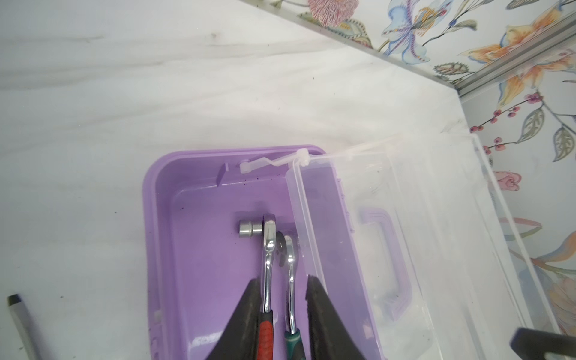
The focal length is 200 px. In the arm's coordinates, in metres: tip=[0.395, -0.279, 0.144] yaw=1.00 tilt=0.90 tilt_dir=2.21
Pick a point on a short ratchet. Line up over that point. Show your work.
Short ratchet: at (289, 250)
Spot straight below the gripper: (232, 272)
Offset right in the picture ≈ 0.050 m
Offset up in the picture ≈ 0.019 m
Picture right, in the arm's axes = (cos(yaw), sin(yaw)) = (cos(1.00), sin(1.00)) = (0.540, 0.841)
Picture up, in the arm's axes = (-sin(yaw), cos(yaw)) = (-0.841, 0.540)
Move = offset right × picture right + offset up × picture up = 0.050 × (0.540, 0.841) + 0.019 × (-0.841, 0.540) = (0.011, 0.052) m
Goal = tip + move = (0.395, -0.279) + (0.011, 0.052) = (0.406, -0.227) m
Distance to move = √(0.011² + 0.052²) = 0.053 m
Lined up before moving (within 0.02 m)? 0.053 ≥ 0.02, so no
